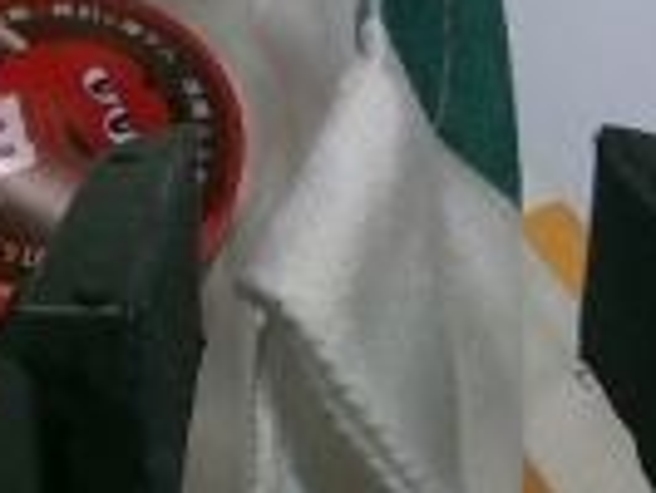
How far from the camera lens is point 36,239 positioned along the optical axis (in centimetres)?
17.1

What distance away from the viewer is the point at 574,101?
1.003 feet

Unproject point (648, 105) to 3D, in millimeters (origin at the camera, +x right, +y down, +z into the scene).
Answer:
(93, -41, 311)

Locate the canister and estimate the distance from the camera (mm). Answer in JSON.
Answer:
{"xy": [27, 130], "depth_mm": 177}

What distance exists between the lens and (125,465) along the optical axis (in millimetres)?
77

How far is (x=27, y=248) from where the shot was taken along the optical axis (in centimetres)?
17.0

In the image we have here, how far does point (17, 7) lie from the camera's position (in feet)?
0.618

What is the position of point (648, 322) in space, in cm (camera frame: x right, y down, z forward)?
(2.6, 0.6, 9.0)

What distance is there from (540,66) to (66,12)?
16.1cm

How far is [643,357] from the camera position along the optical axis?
9.1cm

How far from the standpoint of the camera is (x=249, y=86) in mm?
228

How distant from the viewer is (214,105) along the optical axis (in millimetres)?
190

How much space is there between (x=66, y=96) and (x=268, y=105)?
5.4cm
